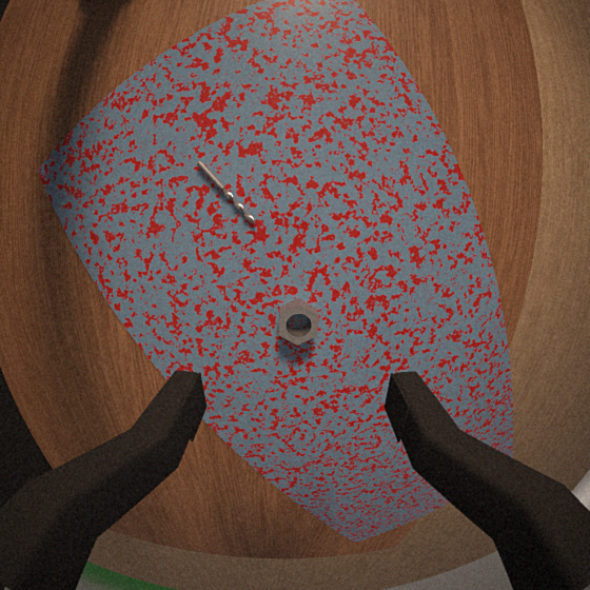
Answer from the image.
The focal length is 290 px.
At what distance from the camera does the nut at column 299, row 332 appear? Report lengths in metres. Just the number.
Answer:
0.196
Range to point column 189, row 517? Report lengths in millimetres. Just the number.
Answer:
291
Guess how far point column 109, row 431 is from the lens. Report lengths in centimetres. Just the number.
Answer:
23.5
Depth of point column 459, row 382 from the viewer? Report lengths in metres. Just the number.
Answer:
0.229
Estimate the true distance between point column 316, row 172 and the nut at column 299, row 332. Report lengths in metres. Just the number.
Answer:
0.107
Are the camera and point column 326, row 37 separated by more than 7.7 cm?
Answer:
Yes.
